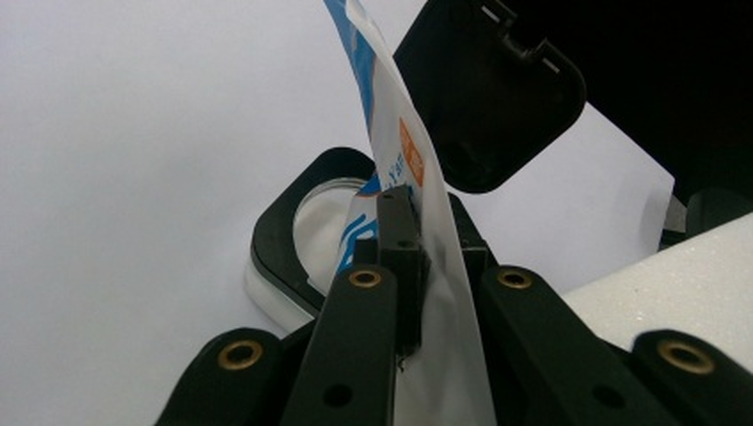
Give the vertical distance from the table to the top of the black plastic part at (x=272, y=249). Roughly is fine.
8 centimeters.
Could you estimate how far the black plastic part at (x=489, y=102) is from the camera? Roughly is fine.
16 centimeters.
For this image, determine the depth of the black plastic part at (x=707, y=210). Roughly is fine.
34 centimeters.
